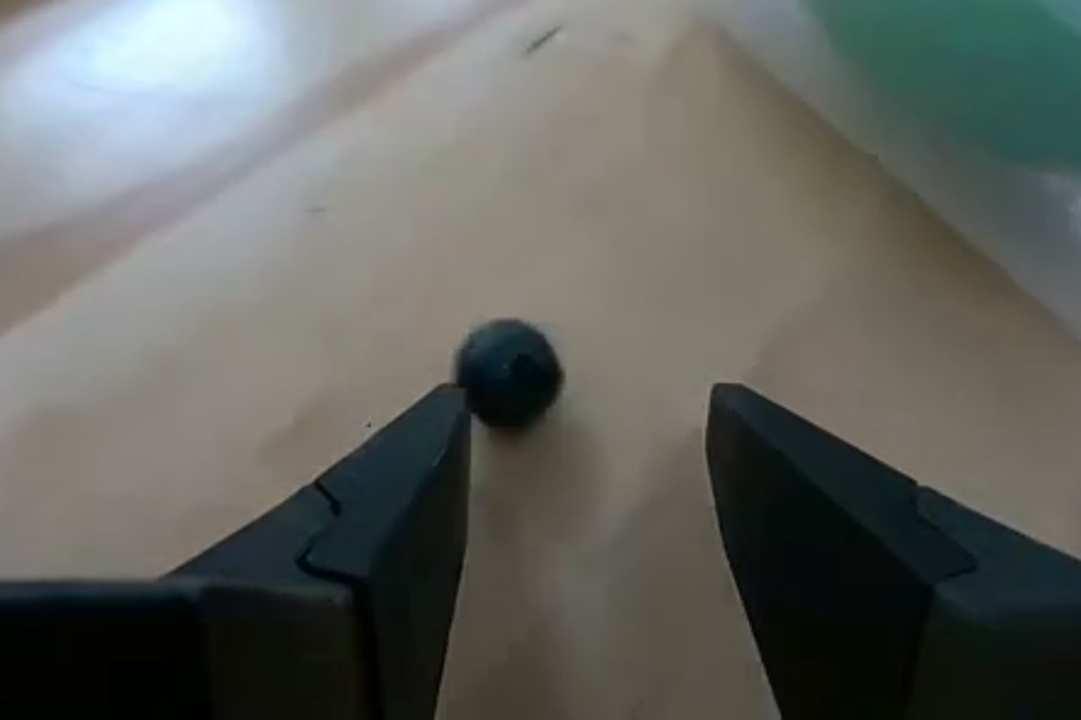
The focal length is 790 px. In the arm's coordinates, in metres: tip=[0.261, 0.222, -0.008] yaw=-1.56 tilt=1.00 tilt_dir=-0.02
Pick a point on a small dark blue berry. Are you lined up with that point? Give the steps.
Small dark blue berry: pixel (508, 379)
Spot straight below the gripper: (598, 456)
Gap right in the picture ≈ -0.013 m
Gap up in the picture ≈ 0.009 m
Picture right, in the arm's axes = (cos(yaw), sin(yaw)) = (cos(-1.56), sin(-1.56)) = (0.011, -1.000)
Picture up, in the arm's axes = (-sin(yaw), cos(yaw)) = (1.000, 0.011)
Move = gap right · picture right + gap up · picture up = -0.013 · (0.011, -1.000) + 0.009 · (1.000, 0.011) = (0.009, 0.013) m
Goal = tip + move = (0.261, 0.222) + (0.009, 0.013) = (0.270, 0.235) m
Length of the move = √(0.009² + 0.013²) = 0.016 m
Lined up (within 0.02 m)? 0.016 < 0.02, so yes
